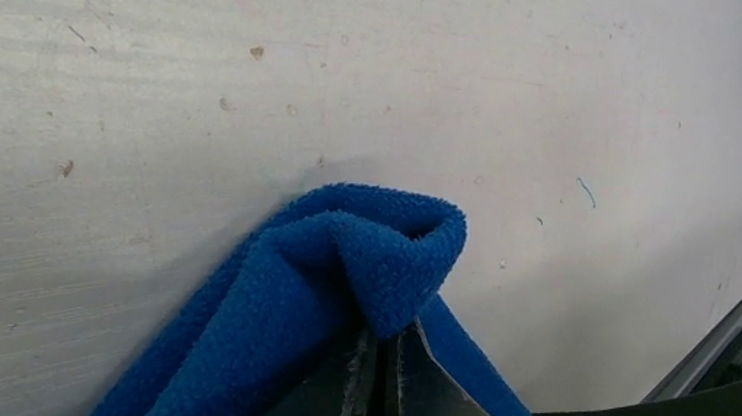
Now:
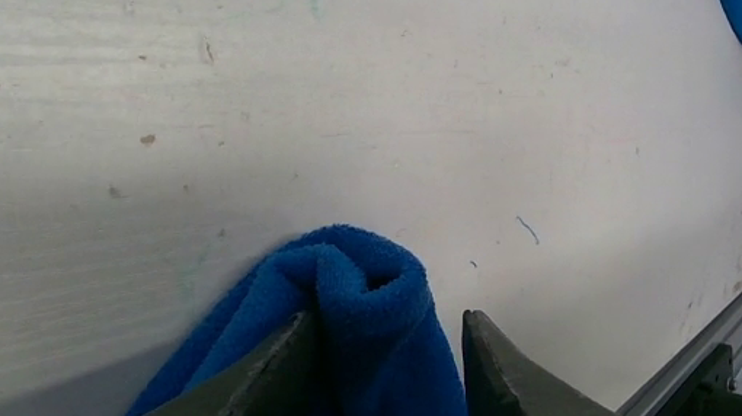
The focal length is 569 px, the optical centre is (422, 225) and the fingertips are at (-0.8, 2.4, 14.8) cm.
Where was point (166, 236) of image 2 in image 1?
[271, 156]
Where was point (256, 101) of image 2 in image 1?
[355, 25]
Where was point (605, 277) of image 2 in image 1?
[651, 248]
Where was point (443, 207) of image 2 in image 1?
[515, 159]
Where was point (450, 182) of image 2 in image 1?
[522, 134]
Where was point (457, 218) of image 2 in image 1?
[527, 172]
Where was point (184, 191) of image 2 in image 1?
[287, 111]
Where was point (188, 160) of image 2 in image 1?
[293, 79]
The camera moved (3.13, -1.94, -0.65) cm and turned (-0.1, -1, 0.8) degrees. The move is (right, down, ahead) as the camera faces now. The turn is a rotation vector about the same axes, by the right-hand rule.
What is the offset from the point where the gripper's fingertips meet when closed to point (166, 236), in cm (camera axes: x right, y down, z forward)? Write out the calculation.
In image 1: (271, 156)
Lens distortion: small
Without the rotation = (271, 156) rotated by (0.1, 1, -0.8) degrees = (281, 157)
Shift in x = 281 - 166 = 115 px
Pixels from centre = 281 - 422 = -141 px
Depth = (focal length * move right - pixels from centre * move ahead) / shift = (569 * 3.13 - (-141) * (-0.65)) / 115 = (1780.97 - 91.65) / 115 = 1689.32 / 115 = 14.7 cm
Right of the camera = (x - centre x) * depth / focal length = (166 - 422) * 14.7 / 569 = -6.6 cm
Down from the camera = (y - centre y) * depth / focal length = (236 - 225) * 14.7 / 569 = 0.3 cm
From the fingertips = (right, down, depth) - fingertips = (-6.6, 0.3, 14.7) - (-0.8, 2.4, 14.8) = (-5.8, -2.1, -0.1) cm
Would the fingertips close on that exact spot? no
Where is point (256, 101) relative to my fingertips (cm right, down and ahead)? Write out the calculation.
In image 1: (355, 25)
Lens distortion: small
Without the rotation = (355, 25) rotated by (0.1, 1, -0.8) degrees = (362, 25)
Shift in x = 362 - 256 = 106 px
Pixels from centre = 362 - 422 = -60 px
Depth = (focal length * move right - pixels from centre * move ahead) / shift = (569 * 3.13 - (-60) * (-0.65)) / 106 = (1780.97 - 39) / 106 = 1741.97 / 106 = 16.4 cm
Right of the camera = (x - centre x) * depth / focal length = (256 - 422) * 16.4 / 569 = -4.8 cm
Down from the camera = (y - centre y) * depth / focal length = (101 - 225) * 16.4 / 569 = -3.6 cm
From the fingertips = (right, down, depth) - fingertips = (-4.8, -3.6, 16.4) - (-0.8, 2.4, 14.8) = (-4.0, -6.0, 1.6) cm
Would the fingertips close on that exact spot? no
